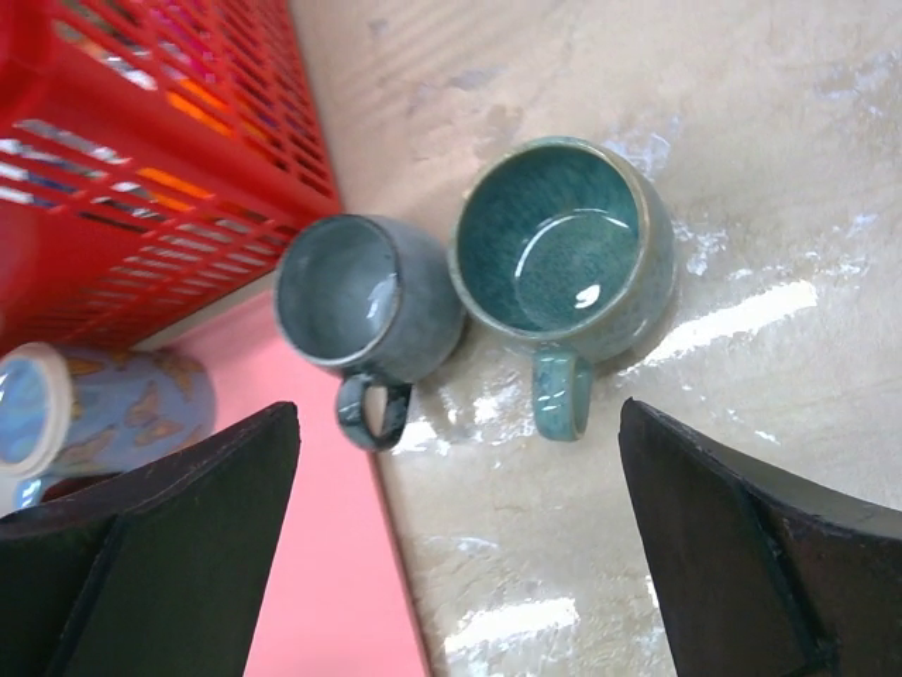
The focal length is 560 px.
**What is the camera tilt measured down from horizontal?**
about 65°

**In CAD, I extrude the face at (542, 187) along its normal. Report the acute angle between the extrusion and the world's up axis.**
about 87°

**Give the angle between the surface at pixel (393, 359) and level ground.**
about 77°

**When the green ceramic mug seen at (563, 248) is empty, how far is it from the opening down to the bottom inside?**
about 75 millimeters

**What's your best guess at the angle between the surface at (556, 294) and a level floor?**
about 3°

